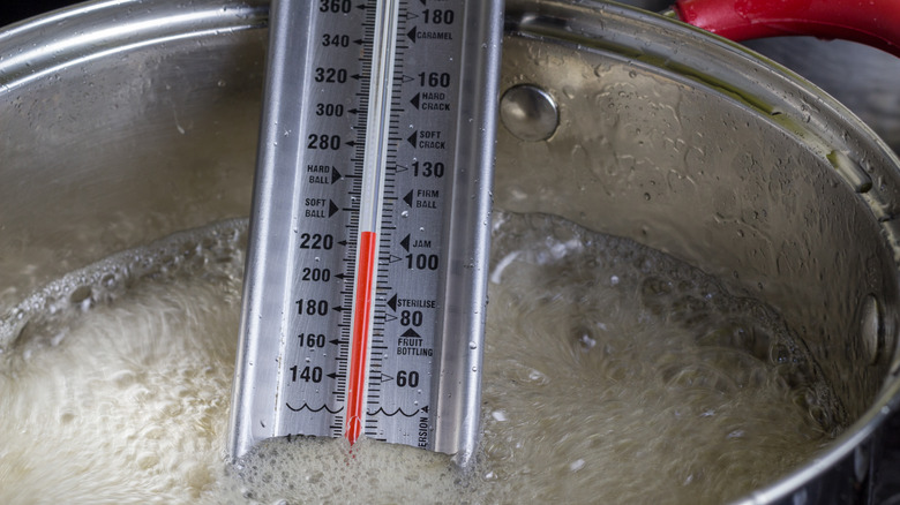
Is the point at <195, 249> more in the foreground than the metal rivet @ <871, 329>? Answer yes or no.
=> No.
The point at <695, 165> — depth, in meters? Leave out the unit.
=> 0.358
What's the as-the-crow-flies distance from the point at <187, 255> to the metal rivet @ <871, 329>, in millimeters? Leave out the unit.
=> 175
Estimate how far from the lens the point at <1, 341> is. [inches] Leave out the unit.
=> 14.2
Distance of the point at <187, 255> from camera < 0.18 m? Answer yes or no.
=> No.
